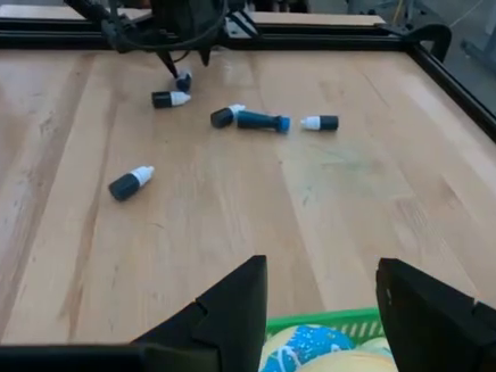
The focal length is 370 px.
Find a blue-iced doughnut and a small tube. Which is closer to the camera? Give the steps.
Blue-iced doughnut: pixel (302, 342), depth ≈ 20.8 cm
Small tube: pixel (125, 187), depth ≈ 35.3 cm
Depths: 20.8 < 35.3
Answer: blue-iced doughnut
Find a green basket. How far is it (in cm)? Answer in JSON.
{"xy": [357, 323], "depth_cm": 23.9}
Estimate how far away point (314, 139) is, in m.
0.461
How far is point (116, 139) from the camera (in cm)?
42.4
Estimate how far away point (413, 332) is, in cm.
8.1
